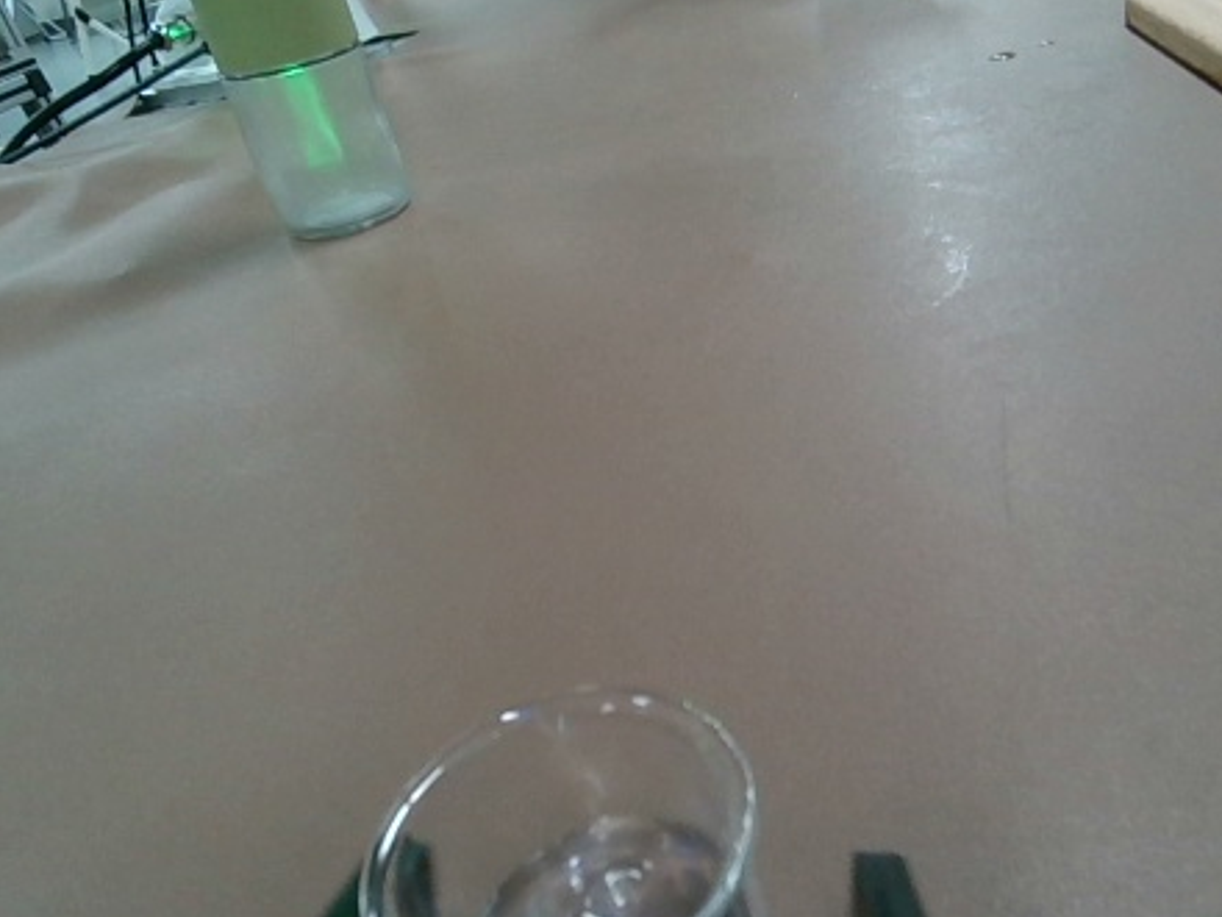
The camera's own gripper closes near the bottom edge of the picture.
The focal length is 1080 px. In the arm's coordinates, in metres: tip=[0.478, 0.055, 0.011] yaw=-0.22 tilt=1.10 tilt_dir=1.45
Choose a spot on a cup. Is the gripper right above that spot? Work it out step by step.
Cup: at (556, 893)
Spot straight below the gripper: (644, 899)
Offset right in the picture ≈ -0.010 m
Offset up in the picture ≈ -0.006 m
Picture right, in the arm's axes = (cos(yaw), sin(yaw)) = (cos(-0.22), sin(-0.22)) = (0.976, -0.218)
Picture up, in the arm's axes = (-sin(yaw), cos(yaw)) = (0.218, 0.976)
Move = offset right * picture right + offset up * picture up = -0.010 * (0.976, -0.218) + (-0.006) * (0.218, 0.976) = (-0.011, -0.004) m
New position = tip + move = (0.478, 0.055) + (-0.011, -0.004) = (0.467, 0.051) m
Length of the move = sqrt((-0.011)^2 + (-0.004)^2) = 0.012 m
Lined up (within 0.02 m)? 0.012 < 0.02, so yes
